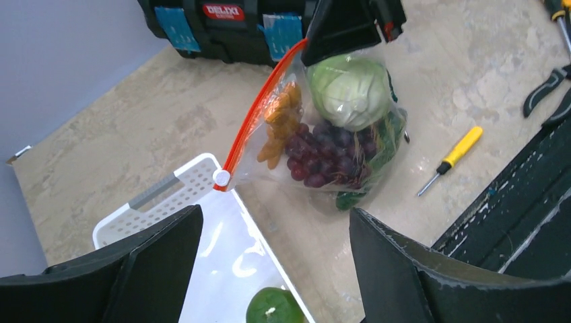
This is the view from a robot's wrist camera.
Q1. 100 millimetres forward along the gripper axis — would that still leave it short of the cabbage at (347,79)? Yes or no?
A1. yes

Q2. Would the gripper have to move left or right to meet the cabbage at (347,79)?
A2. Right!

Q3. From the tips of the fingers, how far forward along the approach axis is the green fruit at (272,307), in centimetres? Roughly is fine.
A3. That'd be 2 centimetres.

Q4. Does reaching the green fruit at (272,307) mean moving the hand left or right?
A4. left

